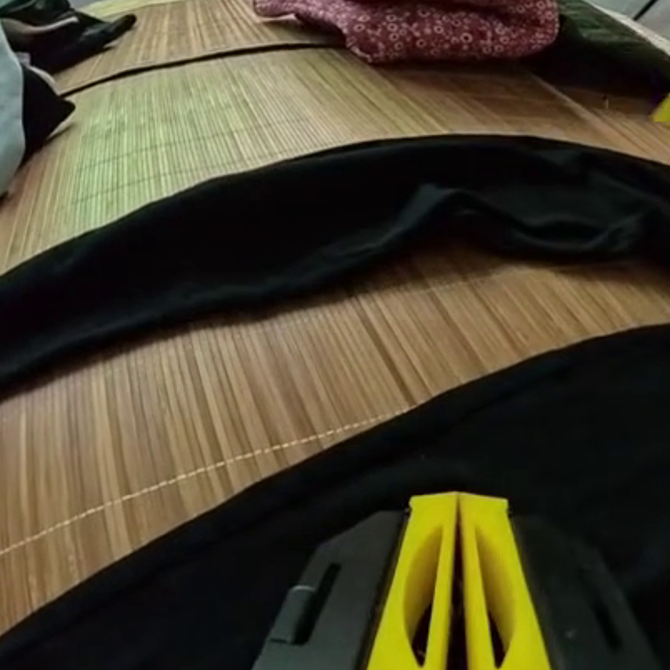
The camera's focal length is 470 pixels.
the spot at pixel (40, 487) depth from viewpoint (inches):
7.4
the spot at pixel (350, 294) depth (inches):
10.5
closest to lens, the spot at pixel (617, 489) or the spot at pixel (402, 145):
spot at pixel (617, 489)
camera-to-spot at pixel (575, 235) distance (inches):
12.2
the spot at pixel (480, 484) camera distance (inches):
6.8
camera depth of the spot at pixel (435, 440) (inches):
7.5
